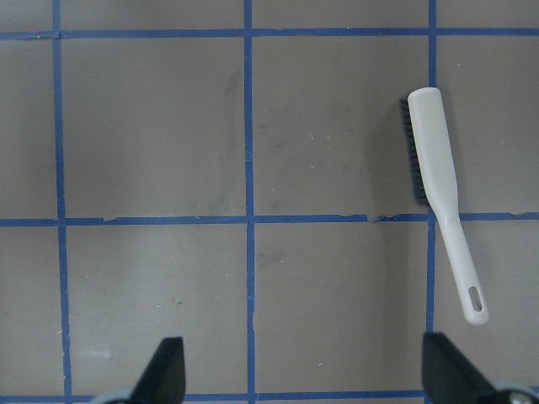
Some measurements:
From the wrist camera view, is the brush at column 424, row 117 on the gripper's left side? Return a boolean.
False

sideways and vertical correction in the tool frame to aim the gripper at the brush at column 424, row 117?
Right 16.4 cm / up 12.7 cm

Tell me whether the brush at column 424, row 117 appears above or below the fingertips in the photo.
Above

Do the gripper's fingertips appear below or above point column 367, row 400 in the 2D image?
Above

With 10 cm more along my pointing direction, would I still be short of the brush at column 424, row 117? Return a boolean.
True

